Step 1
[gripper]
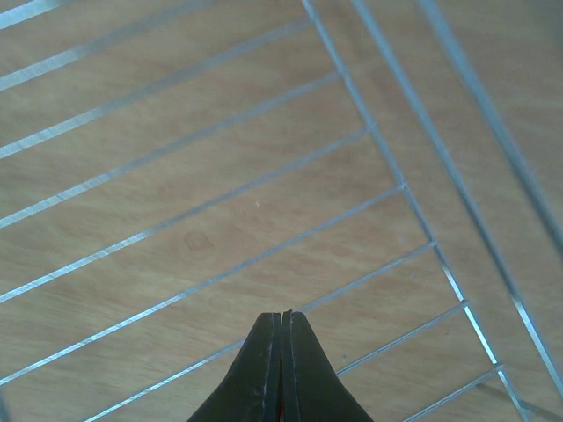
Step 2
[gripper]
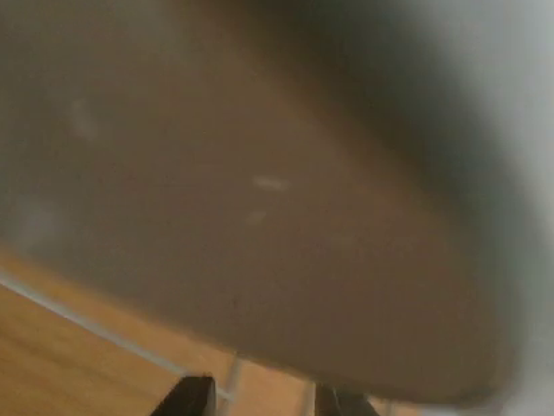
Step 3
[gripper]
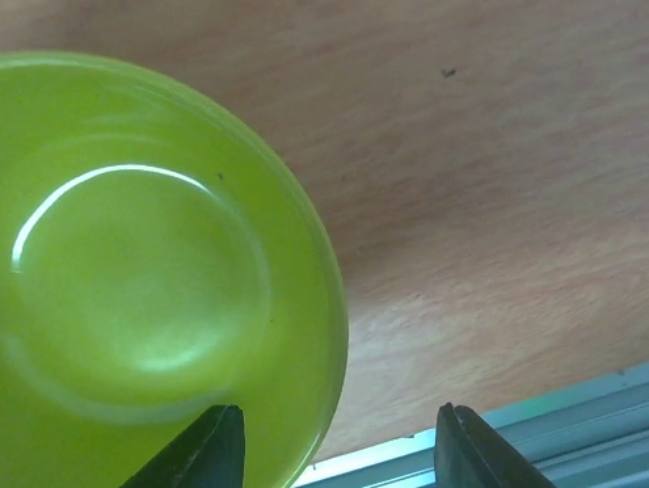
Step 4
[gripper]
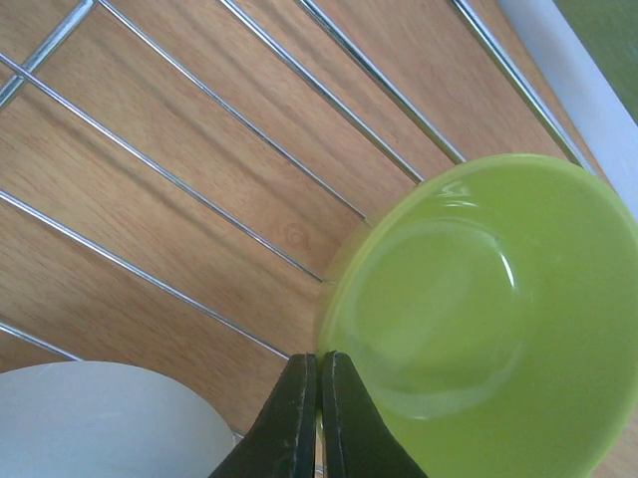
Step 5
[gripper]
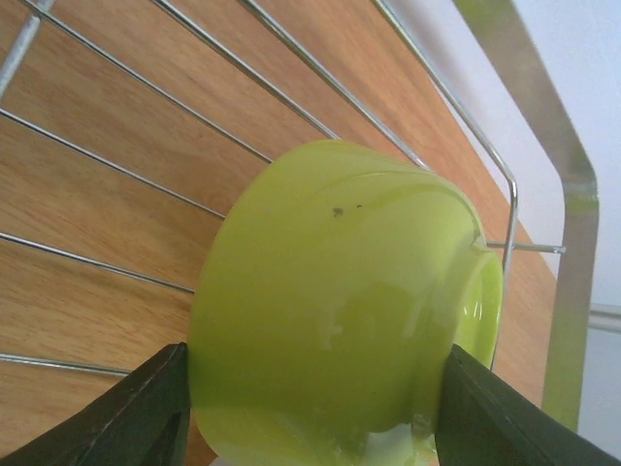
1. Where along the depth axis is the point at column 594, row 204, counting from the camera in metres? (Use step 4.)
Close to 0.117 metres.
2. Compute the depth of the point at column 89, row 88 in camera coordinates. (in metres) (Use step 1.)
Somewhere near 0.181 metres.
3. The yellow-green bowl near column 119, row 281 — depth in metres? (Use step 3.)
Approximately 0.153 metres.
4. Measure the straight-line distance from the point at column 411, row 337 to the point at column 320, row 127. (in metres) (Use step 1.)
That's roughly 0.117 metres.
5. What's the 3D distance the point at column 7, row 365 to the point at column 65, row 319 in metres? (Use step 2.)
Estimated: 0.021 metres.
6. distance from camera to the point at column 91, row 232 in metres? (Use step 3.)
0.147 metres or so.
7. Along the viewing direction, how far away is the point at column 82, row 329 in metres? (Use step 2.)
Depth: 0.161 metres.
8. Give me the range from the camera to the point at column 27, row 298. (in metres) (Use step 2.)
0.144 metres or so.
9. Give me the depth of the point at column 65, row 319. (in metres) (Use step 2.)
I'd say 0.155 metres.
